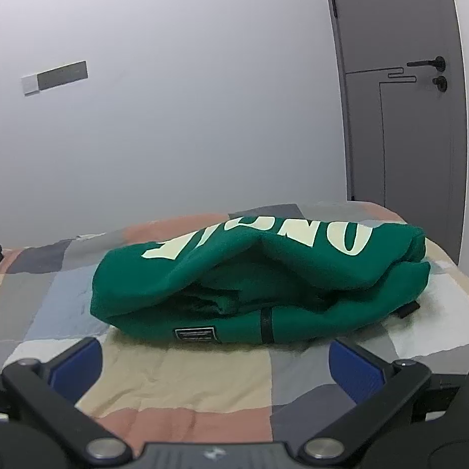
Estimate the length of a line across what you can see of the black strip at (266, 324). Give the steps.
Physical span ≈ 4.6 cm
Edges: (265, 307), (268, 343)
Apparent span = sqrt((268 - 265)^2 + (343 - 307)^2) = 36 px
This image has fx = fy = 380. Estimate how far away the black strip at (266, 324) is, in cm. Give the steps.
Distance = focal length * physical span / apparent span = 380 * 4.6 / 36 = 48.6 cm
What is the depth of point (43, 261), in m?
0.88
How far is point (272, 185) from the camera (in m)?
1.93
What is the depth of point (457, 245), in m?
1.07
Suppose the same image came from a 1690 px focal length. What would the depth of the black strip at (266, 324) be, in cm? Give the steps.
Distance = focal length * physical span / apparent span = 1690 * 4.6 / 36 = 215.9 cm
